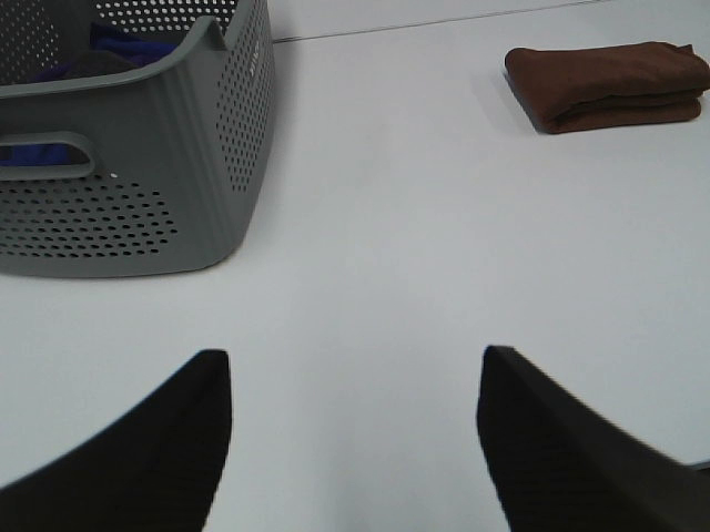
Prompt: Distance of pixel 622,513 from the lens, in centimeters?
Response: About 6.3 cm

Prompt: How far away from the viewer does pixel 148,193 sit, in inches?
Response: About 14.8 in

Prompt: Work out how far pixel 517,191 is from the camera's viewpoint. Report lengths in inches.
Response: About 19.9 in

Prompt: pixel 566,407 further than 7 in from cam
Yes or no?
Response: No

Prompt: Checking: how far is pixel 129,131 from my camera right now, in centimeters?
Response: About 33.5 cm

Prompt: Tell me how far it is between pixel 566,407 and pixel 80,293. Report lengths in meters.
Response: About 0.441 m

